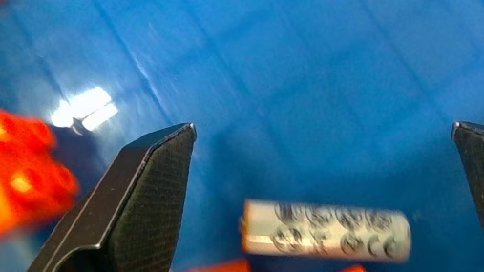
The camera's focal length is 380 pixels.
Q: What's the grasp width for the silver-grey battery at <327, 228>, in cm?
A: 1.4
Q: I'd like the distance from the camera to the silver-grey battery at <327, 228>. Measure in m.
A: 0.107
